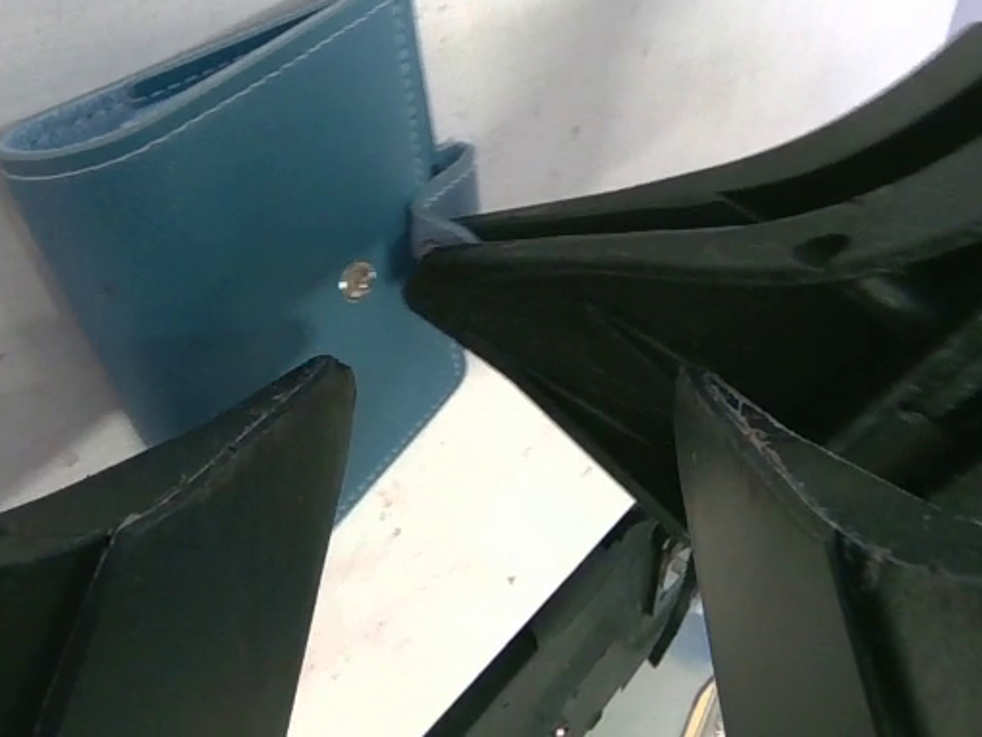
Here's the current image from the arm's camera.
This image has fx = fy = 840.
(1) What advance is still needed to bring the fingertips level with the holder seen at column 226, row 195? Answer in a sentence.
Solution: Measured along the approach axis, the fingertips are short of the holder seen at column 226, row 195 by 0.5 inches.
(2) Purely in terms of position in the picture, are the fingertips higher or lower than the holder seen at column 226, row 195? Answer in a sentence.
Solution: The fingertips are lower in the picture.
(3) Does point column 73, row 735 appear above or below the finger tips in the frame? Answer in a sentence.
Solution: Point column 73, row 735 appears below the finger tips in the frame.
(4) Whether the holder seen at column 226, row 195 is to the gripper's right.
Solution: Nope.
